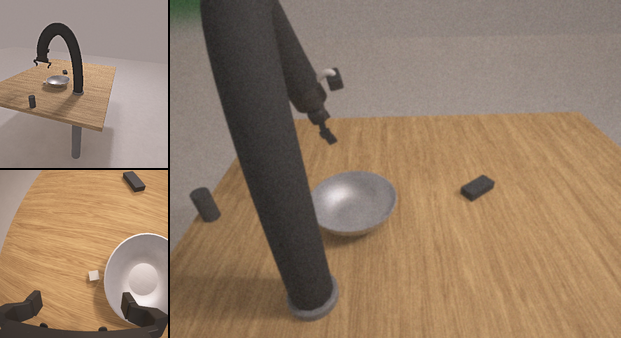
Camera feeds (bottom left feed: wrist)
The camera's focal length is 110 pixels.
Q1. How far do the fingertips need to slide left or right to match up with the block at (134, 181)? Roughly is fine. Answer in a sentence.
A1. The left/right displacement of the block at (134, 181) relative to the tool tip is 15 cm right.

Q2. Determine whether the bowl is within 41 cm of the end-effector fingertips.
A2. Yep

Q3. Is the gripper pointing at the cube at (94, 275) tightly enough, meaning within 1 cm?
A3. Nope

